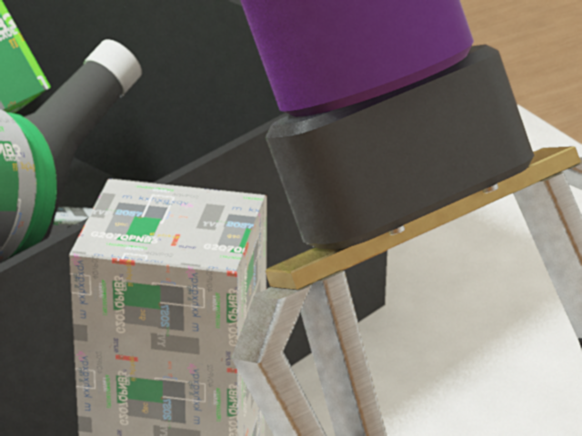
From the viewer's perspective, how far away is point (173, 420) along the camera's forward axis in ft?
3.08

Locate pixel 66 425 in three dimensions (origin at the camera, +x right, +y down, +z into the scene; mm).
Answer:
(-117, 108, 1056)

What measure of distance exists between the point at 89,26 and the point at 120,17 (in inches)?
1.34

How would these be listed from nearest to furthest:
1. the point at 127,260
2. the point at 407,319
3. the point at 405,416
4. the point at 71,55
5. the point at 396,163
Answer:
1. the point at 396,163
2. the point at 127,260
3. the point at 405,416
4. the point at 407,319
5. the point at 71,55

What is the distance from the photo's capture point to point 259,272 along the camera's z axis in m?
0.95

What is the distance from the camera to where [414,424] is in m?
1.15

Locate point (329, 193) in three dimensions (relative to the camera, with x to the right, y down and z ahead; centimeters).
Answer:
(1.1, -0.7, 58.9)

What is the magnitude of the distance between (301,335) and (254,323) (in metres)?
0.60

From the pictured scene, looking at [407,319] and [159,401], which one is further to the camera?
[407,319]

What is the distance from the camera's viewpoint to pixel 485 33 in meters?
3.44

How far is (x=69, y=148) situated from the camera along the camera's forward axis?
1.16 meters

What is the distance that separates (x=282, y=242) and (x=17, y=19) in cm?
33.7

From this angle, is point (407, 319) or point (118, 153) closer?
point (407, 319)

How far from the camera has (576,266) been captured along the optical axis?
0.63 m

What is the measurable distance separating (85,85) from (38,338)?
0.701 ft

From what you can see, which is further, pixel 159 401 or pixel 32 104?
pixel 32 104

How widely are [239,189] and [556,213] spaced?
486 mm

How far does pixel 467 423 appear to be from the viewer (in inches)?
45.50

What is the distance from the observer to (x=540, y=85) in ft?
10.75

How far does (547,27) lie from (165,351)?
2.62 metres

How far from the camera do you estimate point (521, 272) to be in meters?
1.29

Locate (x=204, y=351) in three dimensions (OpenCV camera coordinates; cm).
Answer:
(-3.9, 6.0, 91.7)

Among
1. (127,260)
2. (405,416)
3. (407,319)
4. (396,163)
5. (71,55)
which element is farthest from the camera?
(71,55)
